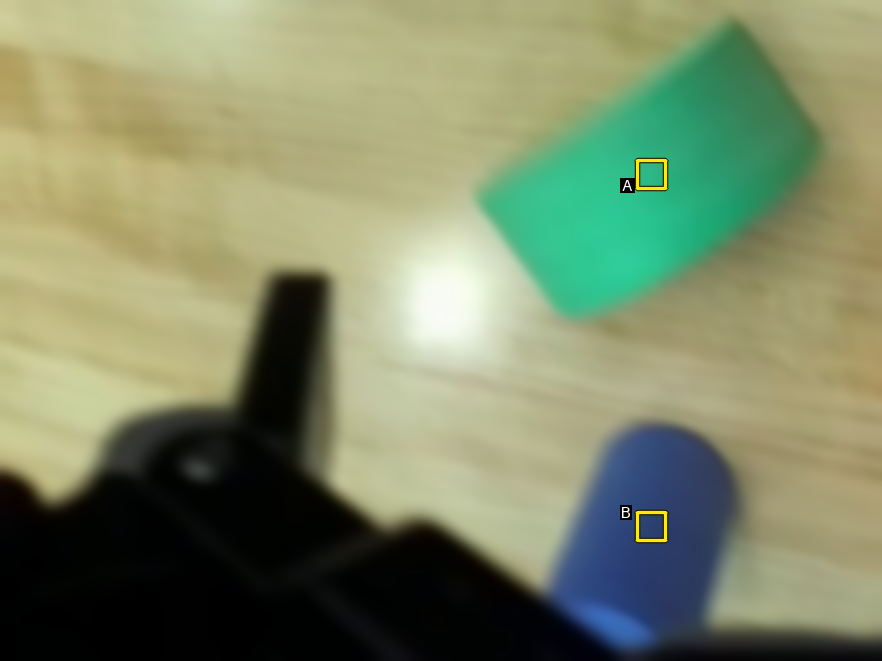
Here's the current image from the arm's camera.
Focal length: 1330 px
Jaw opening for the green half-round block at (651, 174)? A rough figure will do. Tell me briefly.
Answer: That'd be about 0.04 m.
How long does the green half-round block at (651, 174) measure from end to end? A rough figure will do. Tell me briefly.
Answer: Around 0.08 m long.
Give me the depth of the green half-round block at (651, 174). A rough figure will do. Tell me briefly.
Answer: That's 0.29 m.
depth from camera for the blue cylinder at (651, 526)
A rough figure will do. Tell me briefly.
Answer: About 0.32 m from the camera.
